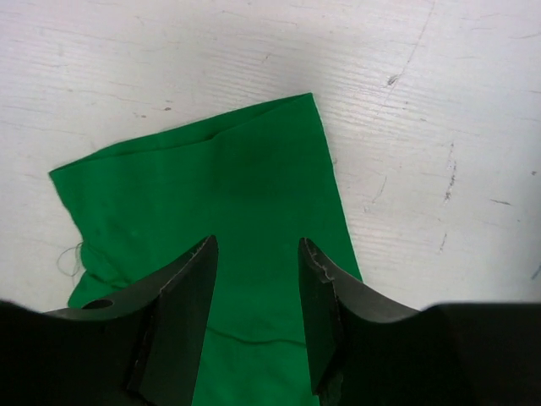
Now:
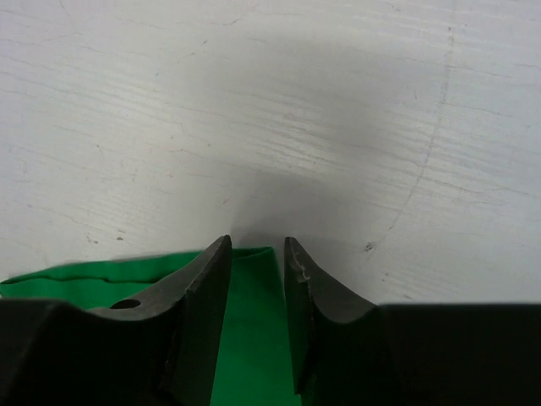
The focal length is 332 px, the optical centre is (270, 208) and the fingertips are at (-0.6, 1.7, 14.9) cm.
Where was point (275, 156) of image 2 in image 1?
[309, 9]
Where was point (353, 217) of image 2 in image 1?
[376, 56]
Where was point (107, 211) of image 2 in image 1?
[153, 84]
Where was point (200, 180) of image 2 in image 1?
[244, 39]
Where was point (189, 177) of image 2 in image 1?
[233, 37]
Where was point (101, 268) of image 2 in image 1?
[152, 141]
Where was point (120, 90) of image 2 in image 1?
out of view
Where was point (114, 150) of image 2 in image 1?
[155, 20]
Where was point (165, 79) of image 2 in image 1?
out of view
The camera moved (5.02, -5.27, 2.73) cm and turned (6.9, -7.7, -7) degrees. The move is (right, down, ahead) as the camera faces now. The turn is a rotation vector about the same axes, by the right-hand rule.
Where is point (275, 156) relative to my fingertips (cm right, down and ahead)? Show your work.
Same point in image 1: (309, 9)
Lens distortion: small
Corrected for the turn = (309, 9) rotated by (-6.9, 7.7, 7) degrees = (372, 64)
Shift in x = 372 − 275 = 97 px
Pixels from centre = 372 − 270 = 102 px
Depth = (focal length × move right − pixels from centre × move ahead) ÷ shift = (332 × 5.02 − 102 × 2.73) ÷ 97 = (1666.64 − 278.46) ÷ 97 = 1388.18 ÷ 97 = 14.3 cm
Right of the camera = (x − centre x) × depth ÷ focal length = (275 − 270) × 14.3 ÷ 332 = 0.2 cm
Down from the camera = (y − centre y) × depth ÷ focal length = (156 − 208) × 14.3 ÷ 332 = -2.2 cm
Offset = (right, down, depth) − fingertips = (0.2, -2.2, 14.3) − (-0.6, 1.7, 14.9) = (0.8, -3.9, -0.6) cm
Is that point where the fingertips would close? no
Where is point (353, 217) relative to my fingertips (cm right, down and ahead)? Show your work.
Same point in image 1: (376, 56)
Lens distortion: small
Corrected for the turn = (376, 56) rotated by (-6.9, 7.7, 7) degrees = (437, 112)
Shift in y = 112 − 217 = -105 px
Pixels from centre = 112 − 208 = -96 px
Depth = (focal length × move down − pixels from centre × move ahead) ÷ shift = (332 × (-5.27) − (-96) × 2.73) ÷ (-105) = (-1749.64 − (-262.08)) ÷ (-105) = -1487.56 ÷ (-105) = 14.2 cm
Right of the camera = (x − centre x) × depth ÷ focal length = (353 − 270) × 14.2 ÷ 332 = 3.5 cm
Down from the camera = (y − centre y) × depth ÷ focal length = (217 − 208) × 14.2 ÷ 332 = 0.4 cm
Offset = (right, down, depth) − fingertips = (3.5, 0.4, 14.2) − (-0.6, 1.7, 14.9) = (4.1, -1.3, -0.7) cm
Is that point where the fingertips would close? maybe
